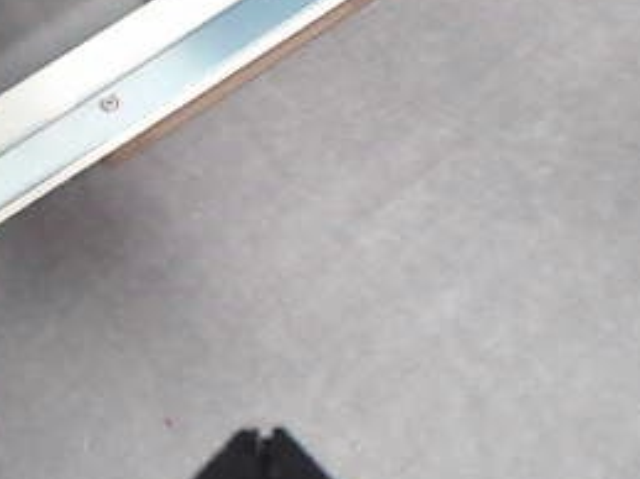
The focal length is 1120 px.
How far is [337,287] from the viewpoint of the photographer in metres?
0.431

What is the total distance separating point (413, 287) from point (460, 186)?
4.7 centimetres

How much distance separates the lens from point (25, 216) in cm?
42.9

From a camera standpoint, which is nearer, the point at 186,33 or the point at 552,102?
the point at 186,33

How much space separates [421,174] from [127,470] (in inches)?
6.37

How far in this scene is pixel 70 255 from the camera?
1.396 feet

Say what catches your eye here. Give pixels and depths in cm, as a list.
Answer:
- grey table (488, 216): 44.5 cm

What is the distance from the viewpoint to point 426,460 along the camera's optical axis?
41.3 cm

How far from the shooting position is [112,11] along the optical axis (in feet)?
1.506

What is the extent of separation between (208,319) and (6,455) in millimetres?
89

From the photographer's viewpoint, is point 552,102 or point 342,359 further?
point 552,102

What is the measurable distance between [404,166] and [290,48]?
6.8 centimetres

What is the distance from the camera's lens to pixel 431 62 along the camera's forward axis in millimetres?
464

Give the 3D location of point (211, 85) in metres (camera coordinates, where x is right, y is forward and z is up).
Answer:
(-0.040, 0.406, 0.056)

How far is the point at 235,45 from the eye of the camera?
407 mm

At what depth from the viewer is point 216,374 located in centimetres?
41.7

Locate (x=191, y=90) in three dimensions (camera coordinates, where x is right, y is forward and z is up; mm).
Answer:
(-46, 401, 54)

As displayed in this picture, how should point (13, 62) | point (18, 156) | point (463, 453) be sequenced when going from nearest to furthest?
point (18, 156) → point (463, 453) → point (13, 62)
